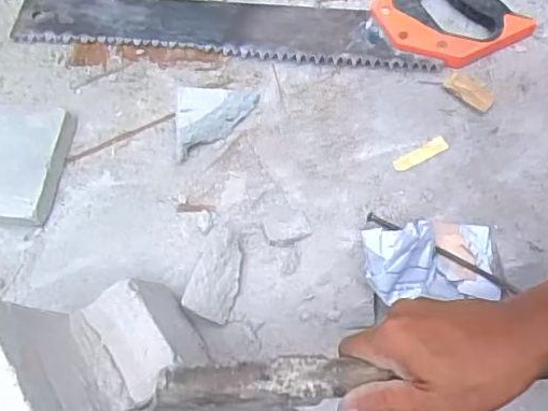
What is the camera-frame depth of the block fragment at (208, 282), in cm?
56.6
